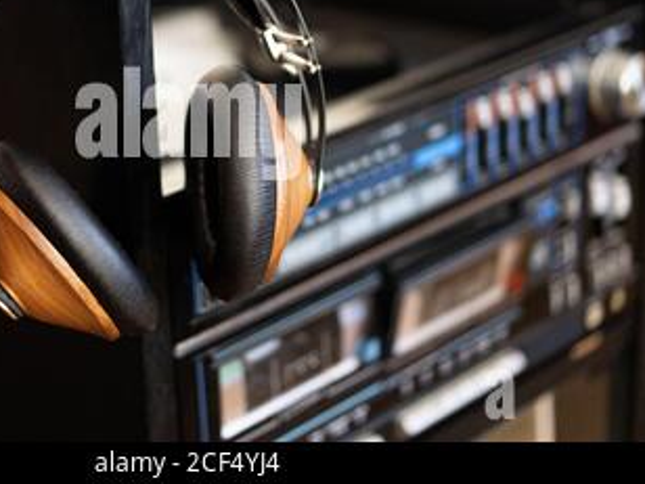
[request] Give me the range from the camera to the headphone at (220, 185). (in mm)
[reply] 1012
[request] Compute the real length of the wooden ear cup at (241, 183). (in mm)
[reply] 97
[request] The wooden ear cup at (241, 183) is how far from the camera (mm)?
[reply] 1005
